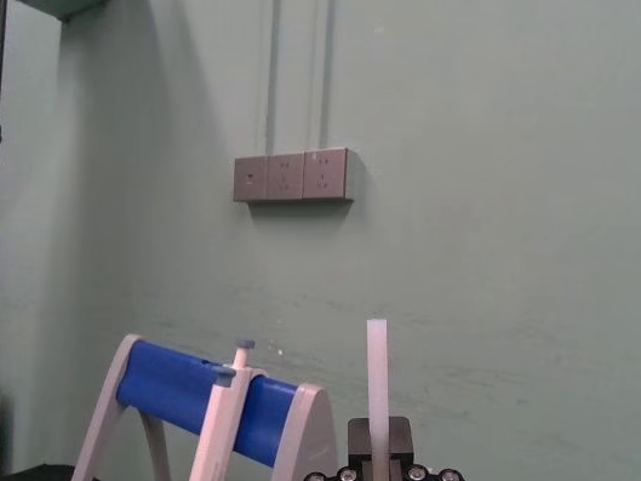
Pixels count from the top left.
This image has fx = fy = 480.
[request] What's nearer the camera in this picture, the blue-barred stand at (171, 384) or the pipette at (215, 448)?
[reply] the pipette
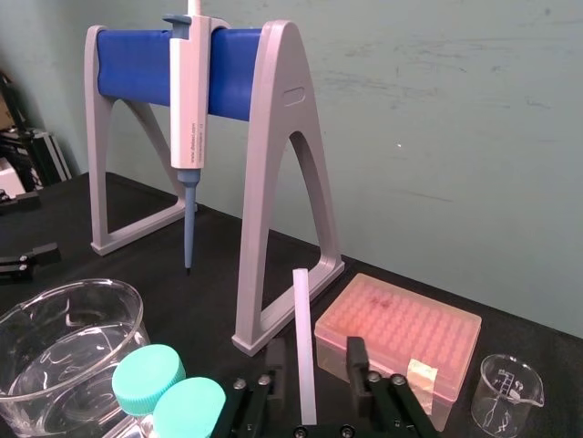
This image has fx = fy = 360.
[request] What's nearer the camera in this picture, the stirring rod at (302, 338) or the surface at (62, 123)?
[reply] the stirring rod at (302, 338)
